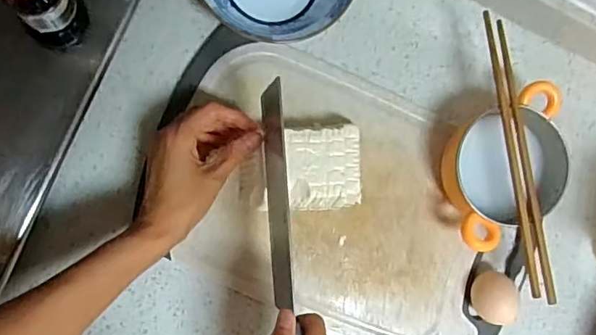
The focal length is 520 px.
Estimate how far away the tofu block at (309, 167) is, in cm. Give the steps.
Endpoints: (259, 170), (361, 170)
Real size ~ 9.5 cm
Apparent size = 361 - 259 = 102 px
Depth = focal length * real size / apparent size = 520 * 9.5 / 102 = 48.4 cm
